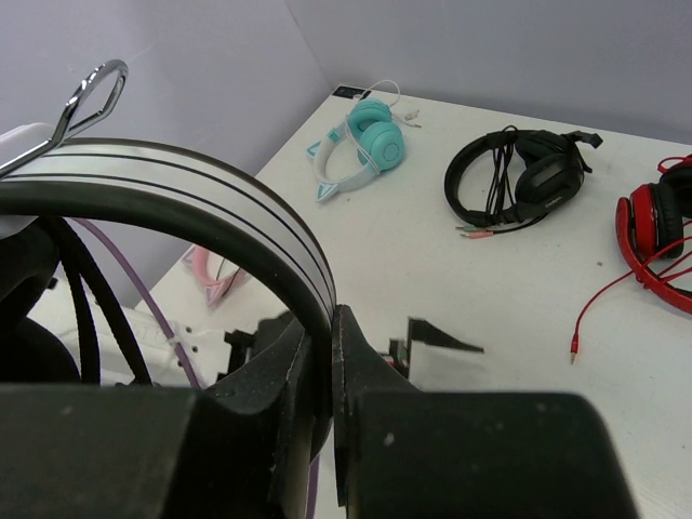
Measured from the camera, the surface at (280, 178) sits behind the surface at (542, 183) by 14.3 in.
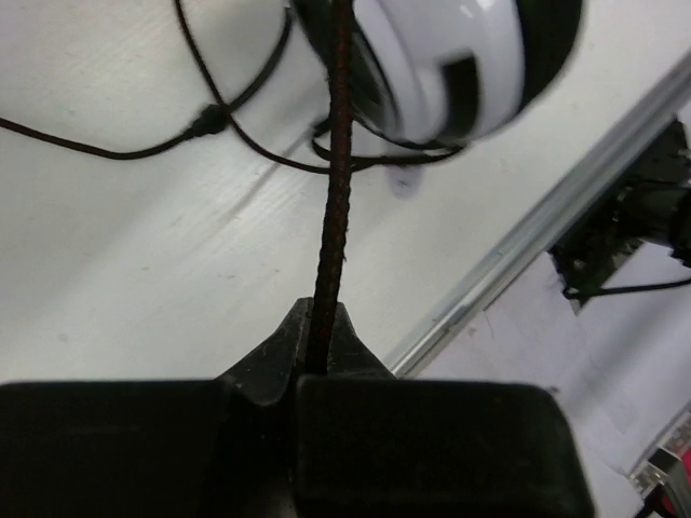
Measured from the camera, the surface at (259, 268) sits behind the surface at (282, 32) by 1.7 in.
